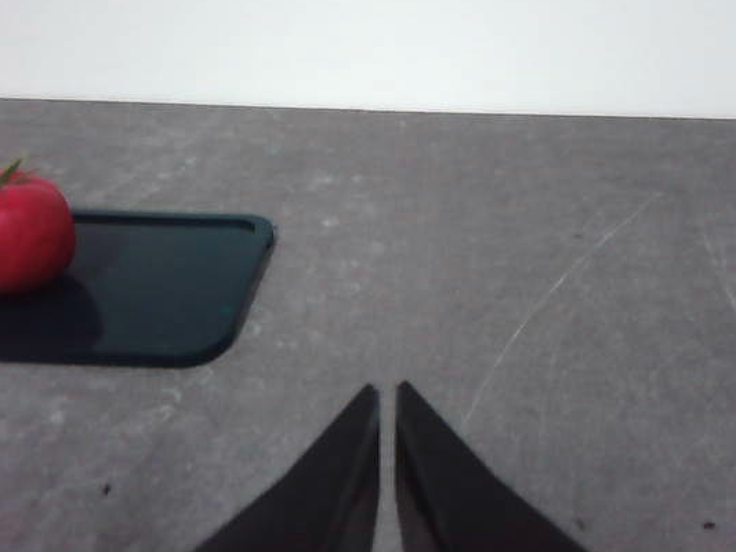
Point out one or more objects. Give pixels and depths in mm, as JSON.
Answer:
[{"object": "tomato", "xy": [0, 233], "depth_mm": 344}, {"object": "tray", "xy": [153, 290], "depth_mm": 391}]

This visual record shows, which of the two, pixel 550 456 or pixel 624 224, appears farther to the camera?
pixel 624 224

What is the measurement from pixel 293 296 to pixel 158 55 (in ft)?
1.388

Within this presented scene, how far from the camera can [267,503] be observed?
3.21 inches

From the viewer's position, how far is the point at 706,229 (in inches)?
18.65

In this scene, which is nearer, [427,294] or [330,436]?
[330,436]

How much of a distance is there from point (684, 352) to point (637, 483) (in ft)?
0.354

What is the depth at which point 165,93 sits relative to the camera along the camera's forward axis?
702mm

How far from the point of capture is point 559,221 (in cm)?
48.2

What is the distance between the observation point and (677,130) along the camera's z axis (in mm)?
666

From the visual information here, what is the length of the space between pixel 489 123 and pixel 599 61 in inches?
5.34

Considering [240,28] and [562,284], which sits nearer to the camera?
[562,284]

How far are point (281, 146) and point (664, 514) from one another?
465 millimetres

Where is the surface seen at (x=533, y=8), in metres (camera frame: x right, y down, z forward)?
(0.173, -0.279, 0.639)

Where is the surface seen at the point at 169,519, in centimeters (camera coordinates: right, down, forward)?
(-8.1, 9.9, 26.0)

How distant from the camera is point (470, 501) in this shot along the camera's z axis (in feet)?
0.263

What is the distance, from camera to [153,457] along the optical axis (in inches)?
11.27

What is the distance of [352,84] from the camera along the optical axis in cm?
68.8
